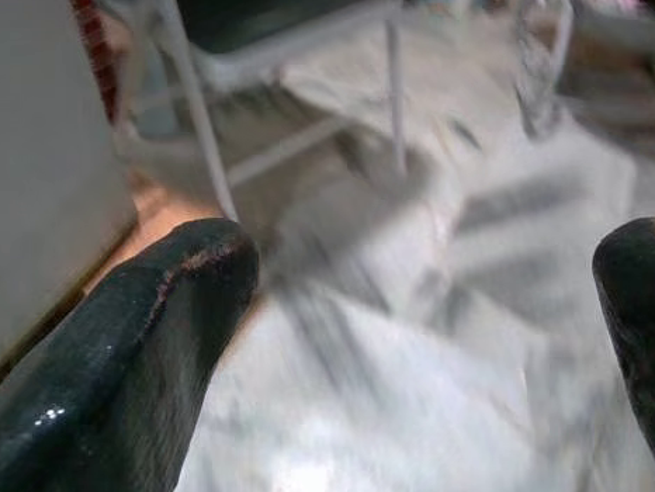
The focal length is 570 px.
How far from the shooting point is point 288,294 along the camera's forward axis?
0.988 meters

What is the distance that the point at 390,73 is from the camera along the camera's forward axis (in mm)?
1050

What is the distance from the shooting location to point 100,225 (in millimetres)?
734

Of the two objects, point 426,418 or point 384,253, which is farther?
point 384,253

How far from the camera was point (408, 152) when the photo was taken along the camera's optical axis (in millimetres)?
1251

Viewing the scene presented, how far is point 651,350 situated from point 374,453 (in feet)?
2.577

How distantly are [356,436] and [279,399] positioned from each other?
125mm

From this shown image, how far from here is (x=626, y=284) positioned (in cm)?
8.9

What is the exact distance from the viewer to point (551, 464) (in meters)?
0.812

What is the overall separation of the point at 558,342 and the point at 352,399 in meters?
0.362

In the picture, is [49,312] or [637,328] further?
[49,312]

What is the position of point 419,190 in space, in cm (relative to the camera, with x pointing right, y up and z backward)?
(19.1, 11.5, -117.2)

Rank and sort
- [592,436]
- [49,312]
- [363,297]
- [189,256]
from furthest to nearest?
[363,297]
[592,436]
[49,312]
[189,256]

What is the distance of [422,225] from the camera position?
1.104 m

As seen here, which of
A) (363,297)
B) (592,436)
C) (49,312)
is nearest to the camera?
(49,312)

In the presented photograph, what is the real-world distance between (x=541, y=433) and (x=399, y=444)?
0.213 meters

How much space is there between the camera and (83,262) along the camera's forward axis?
28.65 inches

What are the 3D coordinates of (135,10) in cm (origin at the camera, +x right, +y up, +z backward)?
(-25.1, 31.0, -75.8)

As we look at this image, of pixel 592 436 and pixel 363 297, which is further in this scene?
pixel 363 297

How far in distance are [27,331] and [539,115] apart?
1167 millimetres

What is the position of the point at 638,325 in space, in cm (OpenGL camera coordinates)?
(4.8, -1.2, -8.5)

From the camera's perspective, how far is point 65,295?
0.715m

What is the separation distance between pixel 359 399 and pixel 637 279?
814 millimetres
